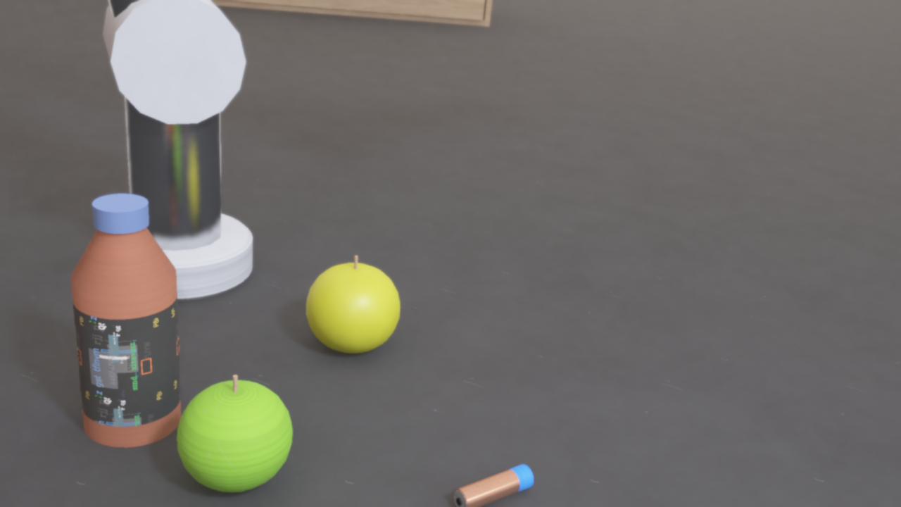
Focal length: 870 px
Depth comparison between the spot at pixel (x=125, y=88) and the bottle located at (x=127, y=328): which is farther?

The spot at pixel (x=125, y=88) is deeper.

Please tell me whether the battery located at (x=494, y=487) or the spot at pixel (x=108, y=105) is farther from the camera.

My answer is the spot at pixel (x=108, y=105).

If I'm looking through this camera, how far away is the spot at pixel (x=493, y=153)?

The spot at pixel (x=493, y=153) sits about 117.4 centimetres away.

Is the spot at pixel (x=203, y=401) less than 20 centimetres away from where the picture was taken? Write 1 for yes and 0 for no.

0

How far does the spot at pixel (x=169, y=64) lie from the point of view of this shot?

The camera is 64.0 centimetres from the spot at pixel (x=169, y=64).

